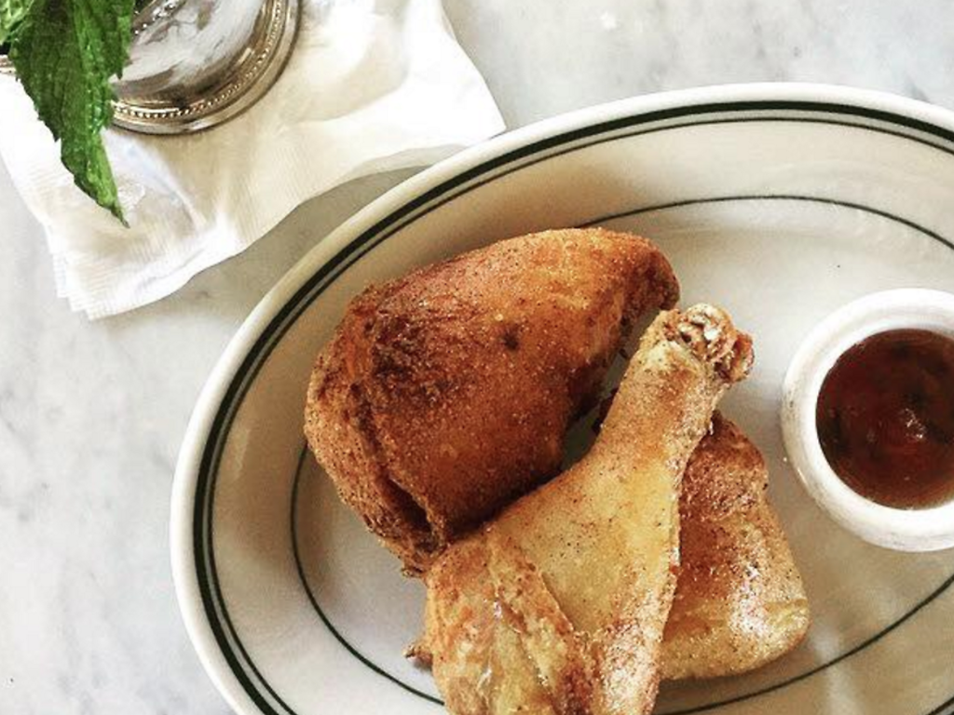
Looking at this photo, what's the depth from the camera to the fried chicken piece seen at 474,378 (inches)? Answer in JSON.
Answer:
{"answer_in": 23}
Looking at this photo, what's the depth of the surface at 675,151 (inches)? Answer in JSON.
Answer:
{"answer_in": 25}
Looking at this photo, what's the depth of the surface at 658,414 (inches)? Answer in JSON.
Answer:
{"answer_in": 23}
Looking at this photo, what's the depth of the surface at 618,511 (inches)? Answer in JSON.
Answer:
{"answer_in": 23}
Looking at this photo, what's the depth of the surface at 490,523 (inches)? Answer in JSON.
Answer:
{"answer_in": 23}
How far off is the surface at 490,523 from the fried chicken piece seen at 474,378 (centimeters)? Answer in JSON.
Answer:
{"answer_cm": 4}
